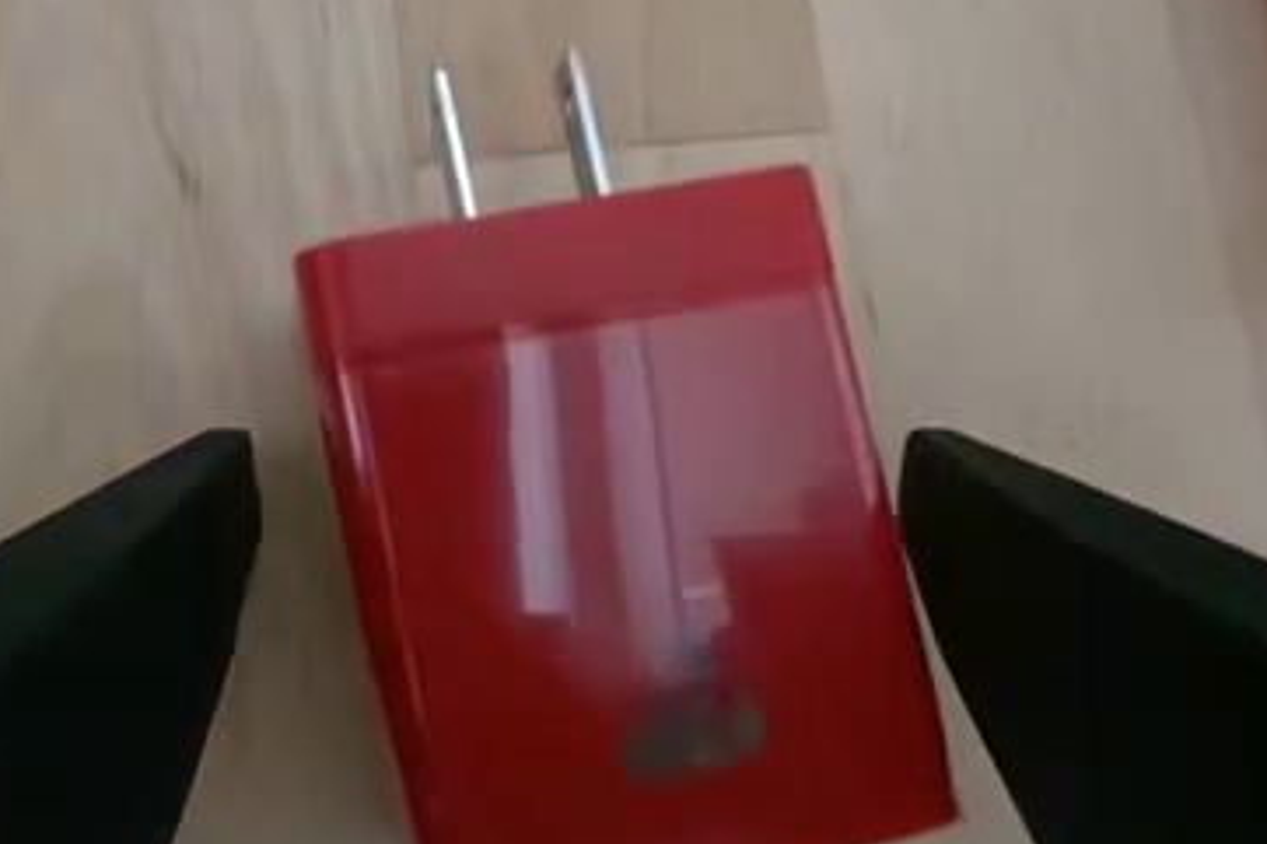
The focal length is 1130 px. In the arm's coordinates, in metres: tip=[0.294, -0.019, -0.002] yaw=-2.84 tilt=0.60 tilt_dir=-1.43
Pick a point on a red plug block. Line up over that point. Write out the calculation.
Red plug block: pixel (617, 523)
Spot straight below the gripper: (575, 469)
Offset right in the picture ≈ -0.001 m
Offset up in the picture ≈ -0.005 m
Picture right, in the arm's axes = (cos(yaw), sin(yaw)) = (cos(-2.84), sin(-2.84)) = (-0.955, -0.297)
Picture up, in the arm's axes = (-sin(yaw), cos(yaw)) = (0.297, -0.955)
Move = offset right × picture right + offset up × picture up = -0.001 × (-0.955, -0.297) + (-0.005) × (0.297, -0.955) = (-0.001, 0.005) m
Target = tip + move = (0.294, -0.019) + (-0.001, 0.005) = (0.293, -0.014) m
Length of the move = √((-0.001)² + 0.005²) = 0.005 m
Already lined up (within 0.02 m)? 0.005 < 0.02, so yes
